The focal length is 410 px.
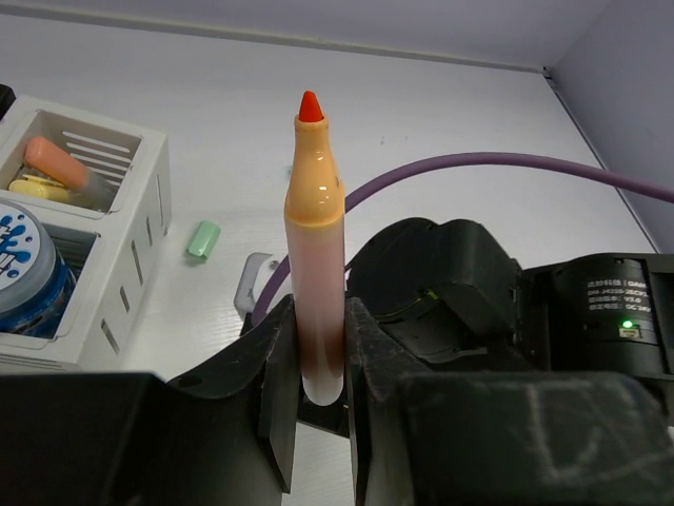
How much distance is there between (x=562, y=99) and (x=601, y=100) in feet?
0.239

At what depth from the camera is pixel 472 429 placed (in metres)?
0.032

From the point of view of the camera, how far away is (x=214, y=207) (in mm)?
461

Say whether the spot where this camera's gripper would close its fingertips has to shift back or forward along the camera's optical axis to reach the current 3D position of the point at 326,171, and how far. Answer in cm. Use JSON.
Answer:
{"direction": "back", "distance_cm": 5.6}

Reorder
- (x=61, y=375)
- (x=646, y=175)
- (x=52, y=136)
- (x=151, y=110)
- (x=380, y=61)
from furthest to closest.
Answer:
(x=646, y=175)
(x=380, y=61)
(x=151, y=110)
(x=52, y=136)
(x=61, y=375)

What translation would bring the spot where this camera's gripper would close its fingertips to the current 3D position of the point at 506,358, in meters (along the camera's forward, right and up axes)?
(0.041, 0.083, -0.030)

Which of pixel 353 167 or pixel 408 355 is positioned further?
pixel 353 167

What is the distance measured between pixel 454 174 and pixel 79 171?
0.481m

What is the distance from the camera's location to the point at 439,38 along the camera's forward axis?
0.744 metres

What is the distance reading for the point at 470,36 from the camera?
758 mm

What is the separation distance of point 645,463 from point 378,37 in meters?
0.789

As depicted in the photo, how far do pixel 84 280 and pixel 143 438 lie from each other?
26.8 cm

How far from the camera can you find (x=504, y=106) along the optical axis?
0.745m

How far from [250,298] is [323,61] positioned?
20.34 inches

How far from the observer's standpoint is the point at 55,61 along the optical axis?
483 mm

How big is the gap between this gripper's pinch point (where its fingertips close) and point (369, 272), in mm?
61

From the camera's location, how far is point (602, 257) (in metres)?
0.206

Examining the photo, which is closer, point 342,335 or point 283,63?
point 342,335

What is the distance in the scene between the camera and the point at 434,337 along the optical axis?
20.1 cm

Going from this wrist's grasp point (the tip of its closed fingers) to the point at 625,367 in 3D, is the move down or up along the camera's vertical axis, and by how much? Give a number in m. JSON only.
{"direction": "down", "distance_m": 0.030}

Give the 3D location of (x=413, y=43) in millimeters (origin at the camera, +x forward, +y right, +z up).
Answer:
(741, 133, 390)

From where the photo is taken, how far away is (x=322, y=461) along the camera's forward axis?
14.60 inches

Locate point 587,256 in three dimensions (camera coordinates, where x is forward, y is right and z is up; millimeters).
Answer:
(211, 127, 1)

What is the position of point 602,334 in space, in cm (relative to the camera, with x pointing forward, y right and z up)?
(18.6, 12.0, -3.4)

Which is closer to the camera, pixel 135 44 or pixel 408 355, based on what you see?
pixel 408 355

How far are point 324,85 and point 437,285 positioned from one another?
0.521 m

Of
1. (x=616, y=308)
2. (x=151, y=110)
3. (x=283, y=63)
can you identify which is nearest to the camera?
(x=616, y=308)
